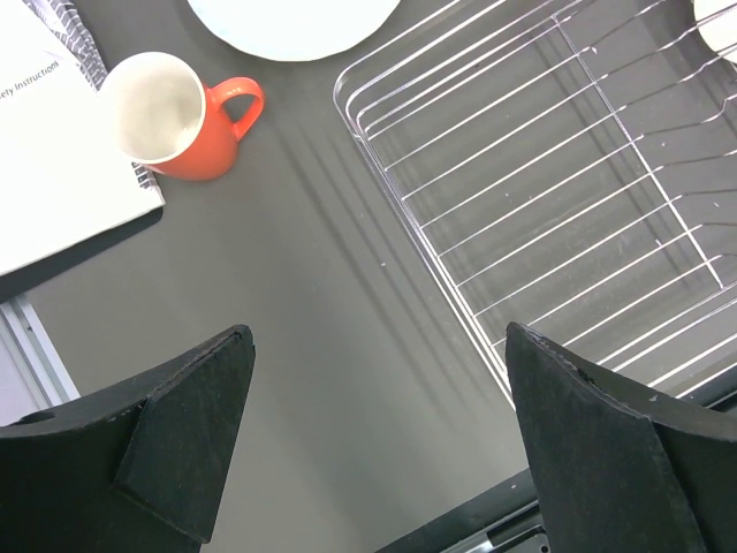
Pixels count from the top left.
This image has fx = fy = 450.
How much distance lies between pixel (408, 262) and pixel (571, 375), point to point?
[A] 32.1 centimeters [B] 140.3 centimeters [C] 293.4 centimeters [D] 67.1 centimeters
[A] 32.1 centimeters
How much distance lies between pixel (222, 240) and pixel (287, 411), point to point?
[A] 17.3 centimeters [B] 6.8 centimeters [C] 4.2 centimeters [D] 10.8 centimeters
[A] 17.3 centimeters
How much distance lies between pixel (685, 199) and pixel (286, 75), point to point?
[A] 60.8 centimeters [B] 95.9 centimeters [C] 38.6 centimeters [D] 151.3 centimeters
[C] 38.6 centimeters
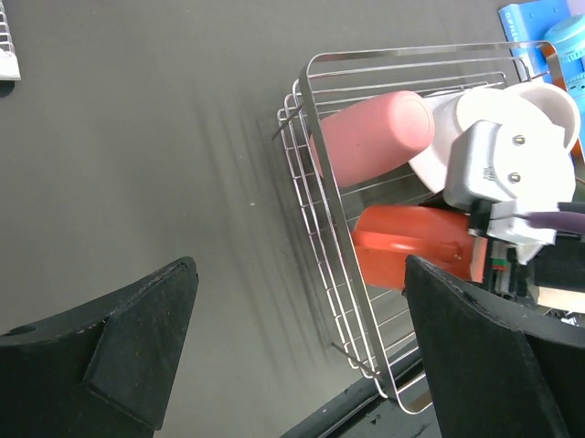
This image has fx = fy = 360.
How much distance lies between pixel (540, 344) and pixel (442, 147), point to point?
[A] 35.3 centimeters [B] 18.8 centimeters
[A] 35.3 centimeters
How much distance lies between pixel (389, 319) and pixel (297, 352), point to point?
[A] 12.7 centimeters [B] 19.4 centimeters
[A] 12.7 centimeters
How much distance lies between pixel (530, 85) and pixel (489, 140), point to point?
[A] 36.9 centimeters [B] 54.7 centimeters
[A] 36.9 centimeters
